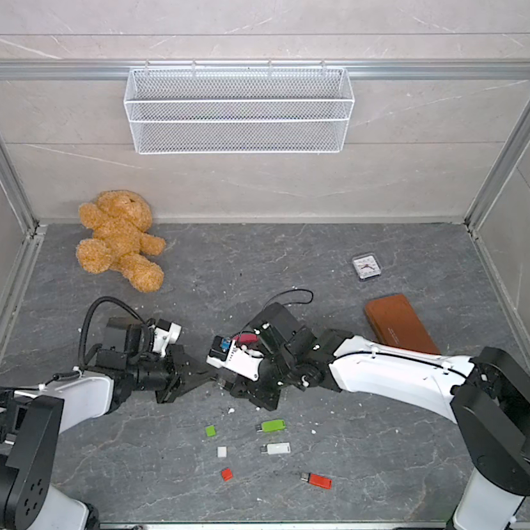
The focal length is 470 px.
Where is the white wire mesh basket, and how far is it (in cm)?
(160, 118), 95.4 cm
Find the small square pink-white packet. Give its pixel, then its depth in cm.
(367, 266), 111.2 cm
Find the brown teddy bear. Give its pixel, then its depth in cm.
(119, 220), 111.3 cm
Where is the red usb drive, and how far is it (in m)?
(320, 481), 0.821 m
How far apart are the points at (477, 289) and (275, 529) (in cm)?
71.4
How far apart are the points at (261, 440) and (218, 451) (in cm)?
8.4
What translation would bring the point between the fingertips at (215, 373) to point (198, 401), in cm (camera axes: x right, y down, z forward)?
-3.6, 6.7, 5.2
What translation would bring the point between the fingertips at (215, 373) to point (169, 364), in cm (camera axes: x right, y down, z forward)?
-7.9, -3.1, -5.9
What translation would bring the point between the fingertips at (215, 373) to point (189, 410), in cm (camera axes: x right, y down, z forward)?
-5.2, 8.1, 3.8
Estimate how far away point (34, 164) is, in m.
1.131
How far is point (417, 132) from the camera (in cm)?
106.4
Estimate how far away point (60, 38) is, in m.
0.898
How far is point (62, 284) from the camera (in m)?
1.108
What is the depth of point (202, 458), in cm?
84.8
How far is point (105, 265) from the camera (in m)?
0.983
